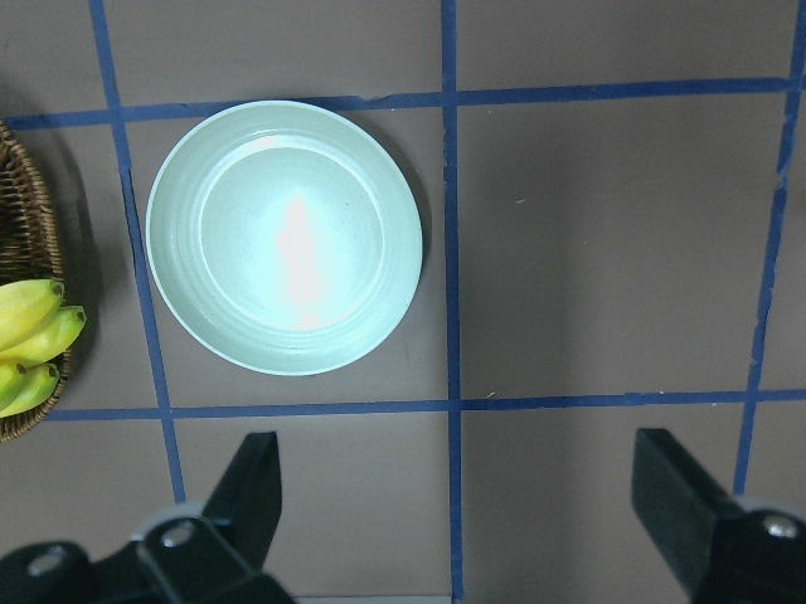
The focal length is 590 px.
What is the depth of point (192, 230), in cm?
43.2
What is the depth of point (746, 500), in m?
0.50
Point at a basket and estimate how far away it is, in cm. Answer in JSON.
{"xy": [29, 242], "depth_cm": 43.6}
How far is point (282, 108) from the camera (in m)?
0.40
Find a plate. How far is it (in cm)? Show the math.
Location: (283, 235)
Edges: (146, 237), (421, 237)
Size in pixels = 421 − 146 = 275 px
Actual size ≈ 19.6 cm
Depth = focal length × actual size ÷ size in pixels = 590 × 19.6 ÷ 275 = 42.1 cm
